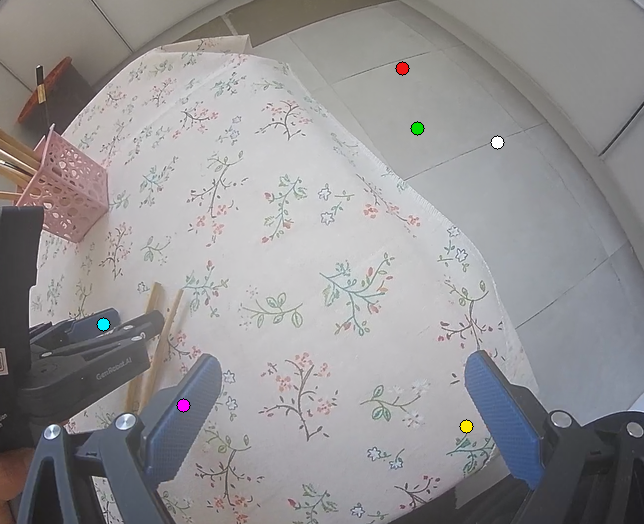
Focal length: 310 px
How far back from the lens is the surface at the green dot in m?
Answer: 0.518 meters from the camera.
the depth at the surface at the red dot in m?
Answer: Estimated at 0.570 meters.
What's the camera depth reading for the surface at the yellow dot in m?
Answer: Close to 0.151 meters.
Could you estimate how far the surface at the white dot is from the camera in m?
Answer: The surface at the white dot sits about 0.477 meters away.
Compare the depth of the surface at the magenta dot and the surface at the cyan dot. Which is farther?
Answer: Probably the surface at the cyan dot.
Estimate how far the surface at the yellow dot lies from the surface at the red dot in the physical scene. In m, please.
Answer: The distance is about 0.686 meters.
